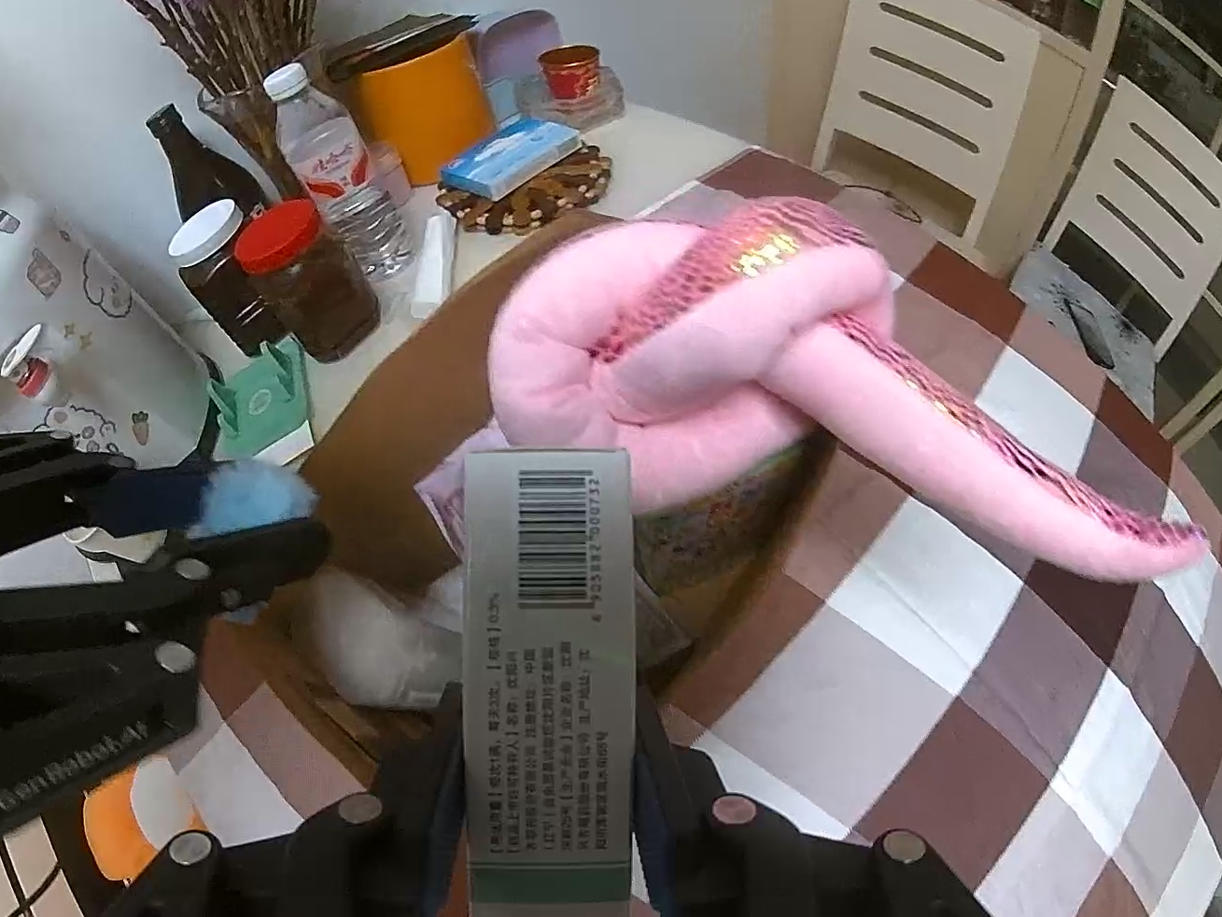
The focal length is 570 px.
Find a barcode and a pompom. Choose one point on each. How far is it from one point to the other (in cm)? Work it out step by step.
Barcode: at (554, 539), depth ≈ 10.9 cm
Pompom: at (247, 499), depth ≈ 16.3 cm
Offset in the image plane ≈ 9.7 cm
Depth offset = 16.3 − 10.9 = 5.4 cm
Distance = √(offset in the image plane² + depth offset²) = √(9.7² + 5.4²) = 11.1 cm
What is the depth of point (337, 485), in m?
0.210
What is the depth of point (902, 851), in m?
0.065
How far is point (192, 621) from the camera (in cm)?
12.0
